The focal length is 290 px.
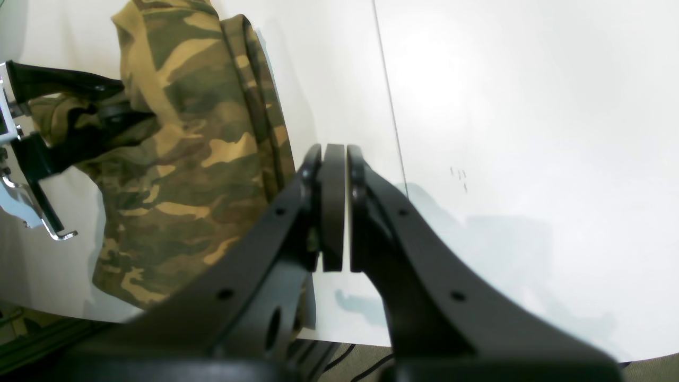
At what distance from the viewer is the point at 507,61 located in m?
0.169

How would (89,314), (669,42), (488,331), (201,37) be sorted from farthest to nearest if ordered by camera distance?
(89,314), (201,37), (669,42), (488,331)

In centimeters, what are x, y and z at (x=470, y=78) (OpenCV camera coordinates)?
(8.0, -6.9, 17.8)

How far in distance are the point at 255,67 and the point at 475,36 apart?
156 mm

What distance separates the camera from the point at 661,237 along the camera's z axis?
15.3 cm

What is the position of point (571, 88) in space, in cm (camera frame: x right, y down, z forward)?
(12.9, -5.8, 16.1)

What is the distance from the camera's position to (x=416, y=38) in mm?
184

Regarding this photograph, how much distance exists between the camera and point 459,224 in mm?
195

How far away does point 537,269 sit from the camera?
0.180 m

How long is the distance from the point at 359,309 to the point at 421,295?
18.6cm

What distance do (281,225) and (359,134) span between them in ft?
0.473

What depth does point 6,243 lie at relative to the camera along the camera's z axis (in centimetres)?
45.6

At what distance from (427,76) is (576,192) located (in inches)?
4.36

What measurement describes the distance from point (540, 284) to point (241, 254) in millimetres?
191

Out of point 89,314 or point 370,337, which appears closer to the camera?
point 370,337

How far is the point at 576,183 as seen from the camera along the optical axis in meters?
0.165

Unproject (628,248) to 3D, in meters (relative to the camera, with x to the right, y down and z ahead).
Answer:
(0.160, 0.032, 0.159)

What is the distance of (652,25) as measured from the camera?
0.474ft

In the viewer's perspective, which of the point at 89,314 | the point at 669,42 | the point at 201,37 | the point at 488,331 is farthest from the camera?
the point at 89,314

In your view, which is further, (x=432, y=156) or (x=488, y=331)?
(x=432, y=156)

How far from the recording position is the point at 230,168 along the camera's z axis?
231mm

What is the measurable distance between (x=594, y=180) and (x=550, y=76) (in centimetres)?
6.4

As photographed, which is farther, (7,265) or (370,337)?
(7,265)
